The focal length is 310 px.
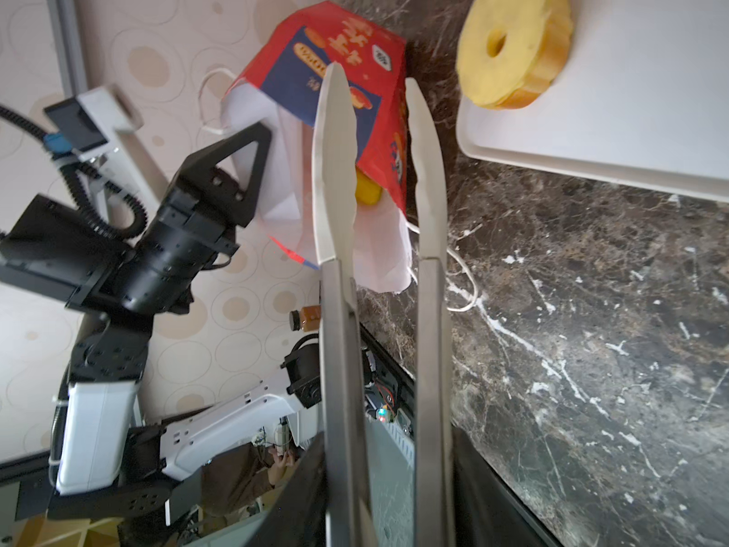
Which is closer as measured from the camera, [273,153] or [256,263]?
[273,153]

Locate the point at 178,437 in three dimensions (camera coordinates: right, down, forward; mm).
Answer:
(-259, 216, 458)

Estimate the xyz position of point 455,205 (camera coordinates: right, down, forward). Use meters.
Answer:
(0.109, -0.075, 0.352)

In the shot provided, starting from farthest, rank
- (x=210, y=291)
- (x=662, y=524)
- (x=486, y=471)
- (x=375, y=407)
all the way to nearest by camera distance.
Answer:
1. (x=210, y=291)
2. (x=375, y=407)
3. (x=662, y=524)
4. (x=486, y=471)

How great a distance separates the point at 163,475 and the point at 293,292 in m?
0.430

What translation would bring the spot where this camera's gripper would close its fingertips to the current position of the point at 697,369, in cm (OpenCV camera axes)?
(20.0, 0.7, 7.8)

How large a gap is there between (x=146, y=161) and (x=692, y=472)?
0.454 meters

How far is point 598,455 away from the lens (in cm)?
22.9

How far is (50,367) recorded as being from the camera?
0.637 m

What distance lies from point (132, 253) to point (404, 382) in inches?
14.96

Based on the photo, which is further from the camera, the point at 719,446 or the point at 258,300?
the point at 258,300

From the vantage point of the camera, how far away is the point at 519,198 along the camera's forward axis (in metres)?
0.277

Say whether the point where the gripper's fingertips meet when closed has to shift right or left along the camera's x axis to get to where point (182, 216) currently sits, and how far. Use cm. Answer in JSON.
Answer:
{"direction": "left", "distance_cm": 15.5}

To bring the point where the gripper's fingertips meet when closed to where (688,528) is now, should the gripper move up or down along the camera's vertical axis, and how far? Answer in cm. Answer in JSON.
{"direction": "down", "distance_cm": 10.7}

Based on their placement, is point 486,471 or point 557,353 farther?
point 557,353

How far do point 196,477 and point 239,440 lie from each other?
0.073 m

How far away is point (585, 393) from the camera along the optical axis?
0.772 ft

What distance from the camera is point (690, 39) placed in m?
0.163

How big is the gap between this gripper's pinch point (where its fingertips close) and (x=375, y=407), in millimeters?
475

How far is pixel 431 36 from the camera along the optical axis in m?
0.370

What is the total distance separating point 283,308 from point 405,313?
427 mm

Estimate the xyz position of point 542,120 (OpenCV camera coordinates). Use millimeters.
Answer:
(152, -122, 247)

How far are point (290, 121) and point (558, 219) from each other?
25.6 cm

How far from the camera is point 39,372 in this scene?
2.075 ft

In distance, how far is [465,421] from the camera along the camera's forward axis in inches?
14.43

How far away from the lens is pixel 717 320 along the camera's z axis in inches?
6.42

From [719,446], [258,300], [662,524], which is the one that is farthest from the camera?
[258,300]
